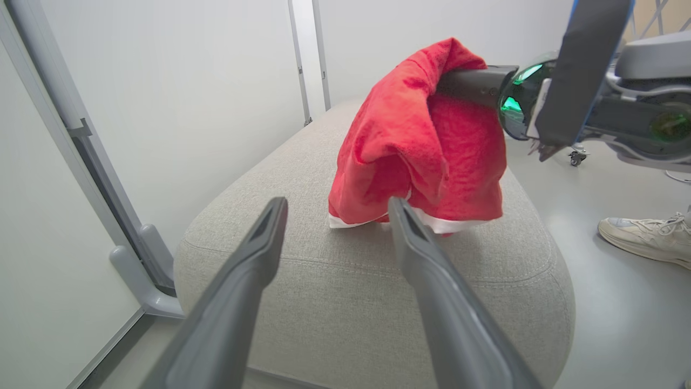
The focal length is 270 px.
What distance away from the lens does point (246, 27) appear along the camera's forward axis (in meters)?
0.951

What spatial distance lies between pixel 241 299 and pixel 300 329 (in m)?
0.309

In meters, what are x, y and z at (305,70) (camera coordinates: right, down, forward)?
(-0.209, -0.617, 1.403)

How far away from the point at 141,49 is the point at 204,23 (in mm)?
249

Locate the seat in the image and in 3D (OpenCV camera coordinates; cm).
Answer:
[324, 302], at (-2.5, 13.8, 31.0)

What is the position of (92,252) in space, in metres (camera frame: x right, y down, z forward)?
(-0.501, 0.131, 0.499)

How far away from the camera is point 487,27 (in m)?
1.056

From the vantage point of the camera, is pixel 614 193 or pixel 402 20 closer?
pixel 614 193

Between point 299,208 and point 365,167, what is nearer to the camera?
point 365,167

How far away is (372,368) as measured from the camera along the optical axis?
1.069ft

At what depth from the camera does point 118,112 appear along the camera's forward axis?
544 mm

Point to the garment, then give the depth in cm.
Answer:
[421, 140], 13.4 cm

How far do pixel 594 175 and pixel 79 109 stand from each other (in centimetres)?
159.8

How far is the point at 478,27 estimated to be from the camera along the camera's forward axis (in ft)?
3.501

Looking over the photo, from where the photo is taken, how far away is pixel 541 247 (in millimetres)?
290

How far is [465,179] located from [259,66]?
41.83 inches

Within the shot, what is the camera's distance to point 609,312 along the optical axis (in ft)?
1.754

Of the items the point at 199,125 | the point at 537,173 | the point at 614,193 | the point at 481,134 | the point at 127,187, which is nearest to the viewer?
the point at 481,134

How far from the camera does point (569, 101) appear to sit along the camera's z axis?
121mm
